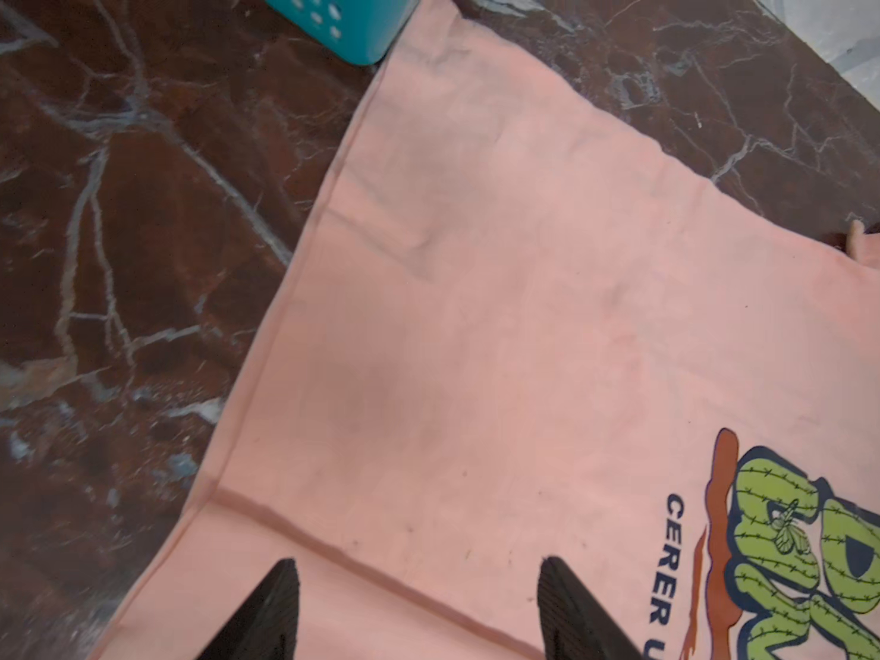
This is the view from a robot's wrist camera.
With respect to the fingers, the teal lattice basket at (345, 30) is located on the left.
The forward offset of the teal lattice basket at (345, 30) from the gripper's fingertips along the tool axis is 6.9 in.
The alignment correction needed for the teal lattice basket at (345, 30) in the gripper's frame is 1.3 in to the left and 5.2 in up.
